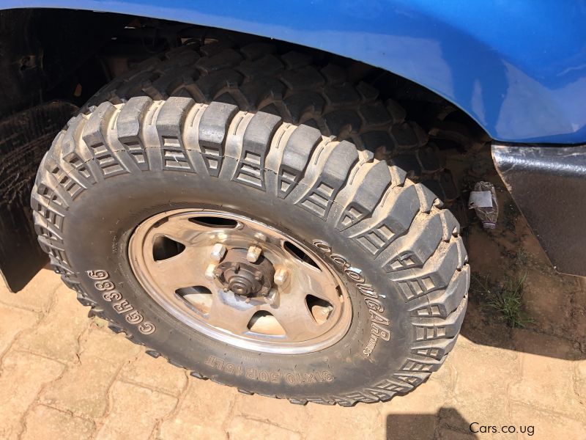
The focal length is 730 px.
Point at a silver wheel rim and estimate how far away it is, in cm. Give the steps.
Location: (225, 312)
Edge pixels: (131, 237), (349, 325)
Size in pixels = sqrt((349 - 131)^2 + (325 - 237)^2) = 235 px
Physical size: about 40.5 cm
Distance from the camera = focal length * physical size / size in pixels = 730 * 40.5 / 235 = 125.8 cm
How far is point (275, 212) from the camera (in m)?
1.041
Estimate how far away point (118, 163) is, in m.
1.042
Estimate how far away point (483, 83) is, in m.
0.869
